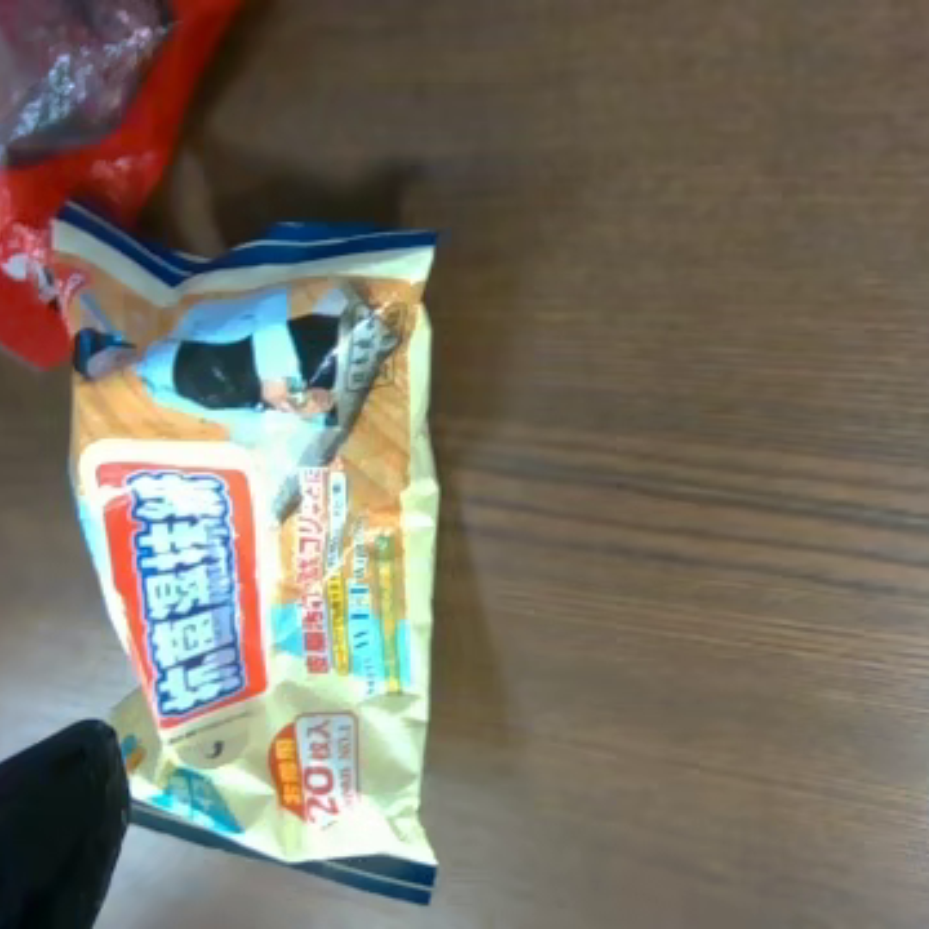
### To centre the yellow packet located at <251, 442> in the next shot, should the wrist yaw left or right?
left

### If the gripper's shell got scuffed by the yellow packet located at <251, 442>, which side, left or right in the camera's view, would the scuff most likely be on?
left

